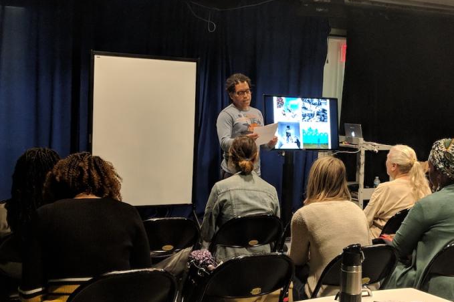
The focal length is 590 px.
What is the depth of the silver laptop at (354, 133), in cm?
681.6
